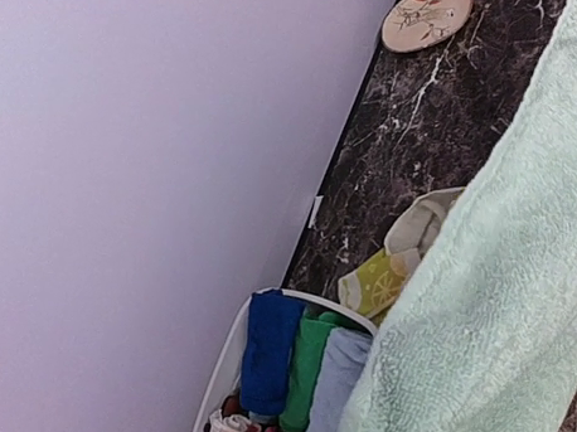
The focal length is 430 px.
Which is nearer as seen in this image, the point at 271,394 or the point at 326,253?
the point at 271,394

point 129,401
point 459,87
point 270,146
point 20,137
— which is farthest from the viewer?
point 270,146

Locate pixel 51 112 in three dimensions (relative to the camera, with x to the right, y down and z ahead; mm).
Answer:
(-301, -134, 484)

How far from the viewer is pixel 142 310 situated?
0.582 m

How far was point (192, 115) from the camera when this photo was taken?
613mm

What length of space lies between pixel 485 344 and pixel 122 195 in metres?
0.511

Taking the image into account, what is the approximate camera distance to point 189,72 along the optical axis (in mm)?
602

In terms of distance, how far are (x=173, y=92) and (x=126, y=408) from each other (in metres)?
0.464

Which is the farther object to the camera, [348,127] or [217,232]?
[348,127]

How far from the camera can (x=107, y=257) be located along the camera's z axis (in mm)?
547

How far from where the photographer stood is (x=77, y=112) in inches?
19.94

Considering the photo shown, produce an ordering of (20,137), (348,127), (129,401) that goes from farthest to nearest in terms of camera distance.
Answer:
1. (348,127)
2. (129,401)
3. (20,137)

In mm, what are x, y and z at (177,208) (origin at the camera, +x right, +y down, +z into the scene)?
(-160, -12, 609)

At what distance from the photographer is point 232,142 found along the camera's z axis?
66.0 centimetres

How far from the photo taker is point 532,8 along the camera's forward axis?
58.2 cm

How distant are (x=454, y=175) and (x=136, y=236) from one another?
0.445m

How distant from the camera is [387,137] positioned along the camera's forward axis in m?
0.690

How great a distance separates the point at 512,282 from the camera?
0.159 metres

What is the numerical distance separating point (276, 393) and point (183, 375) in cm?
19.8

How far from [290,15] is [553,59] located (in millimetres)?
577

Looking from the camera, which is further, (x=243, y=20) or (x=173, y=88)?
(x=243, y=20)

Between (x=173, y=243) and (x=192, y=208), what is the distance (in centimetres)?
5.8

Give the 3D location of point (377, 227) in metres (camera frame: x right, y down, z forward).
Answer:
(0.130, 0.016, 0.624)
